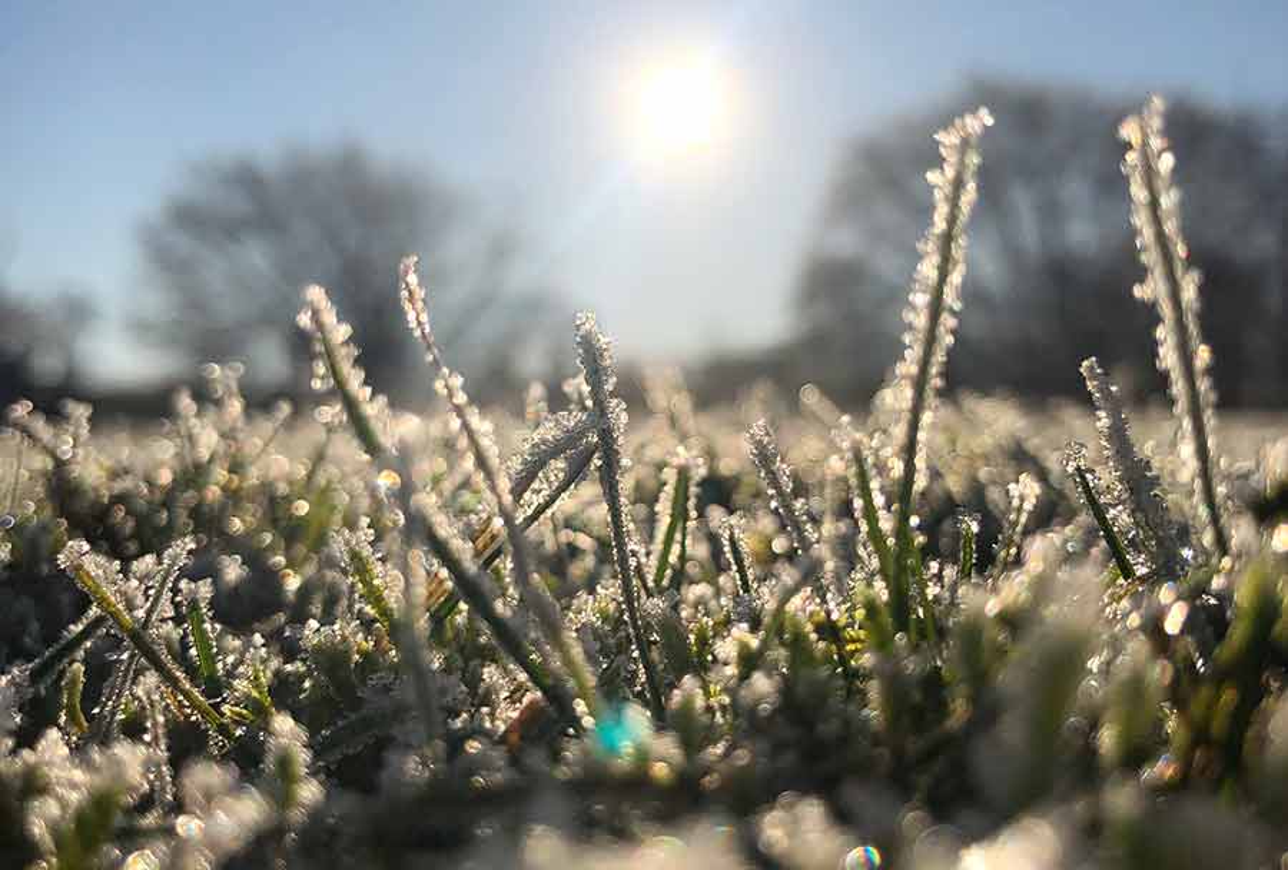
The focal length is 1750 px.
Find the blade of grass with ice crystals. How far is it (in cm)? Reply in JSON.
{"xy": [929, 336], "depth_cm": 16.4}
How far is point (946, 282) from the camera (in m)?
0.164
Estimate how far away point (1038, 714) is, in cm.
11.4
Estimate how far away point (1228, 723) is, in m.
0.132
